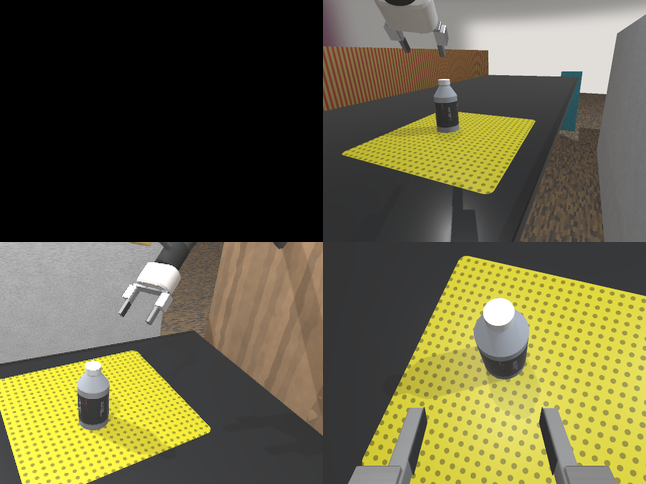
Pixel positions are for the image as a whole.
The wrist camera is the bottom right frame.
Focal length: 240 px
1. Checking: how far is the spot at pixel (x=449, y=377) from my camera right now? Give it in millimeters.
The z-distance from the camera to the spot at pixel (x=449, y=377) is 361 mm.
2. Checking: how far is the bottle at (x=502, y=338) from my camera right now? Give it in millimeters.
The z-distance from the camera to the bottle at (x=502, y=338) is 244 mm.
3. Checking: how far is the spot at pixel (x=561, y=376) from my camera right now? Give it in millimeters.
The z-distance from the camera to the spot at pixel (x=561, y=376) is 341 mm.
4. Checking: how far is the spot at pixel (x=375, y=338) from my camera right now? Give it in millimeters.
The z-distance from the camera to the spot at pixel (x=375, y=338) is 399 mm.
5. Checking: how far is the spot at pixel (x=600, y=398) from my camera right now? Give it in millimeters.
The z-distance from the camera to the spot at pixel (x=600, y=398) is 325 mm.
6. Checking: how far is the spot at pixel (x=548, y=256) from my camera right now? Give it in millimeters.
The z-distance from the camera to the spot at pixel (x=548, y=256) is 408 mm.
